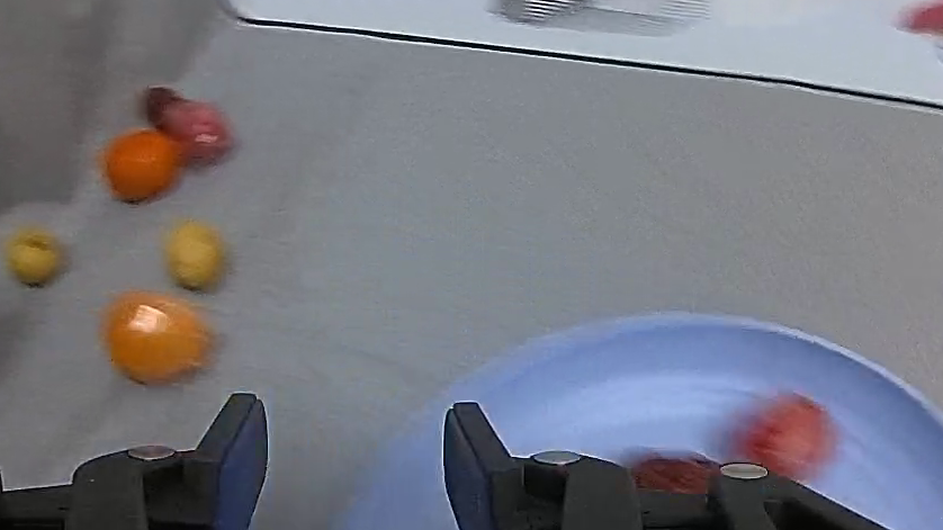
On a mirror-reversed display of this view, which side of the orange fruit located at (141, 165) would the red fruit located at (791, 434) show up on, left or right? left
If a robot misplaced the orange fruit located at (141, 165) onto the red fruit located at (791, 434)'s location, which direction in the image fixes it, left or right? left
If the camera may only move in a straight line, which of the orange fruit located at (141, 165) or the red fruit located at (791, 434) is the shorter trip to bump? the red fruit
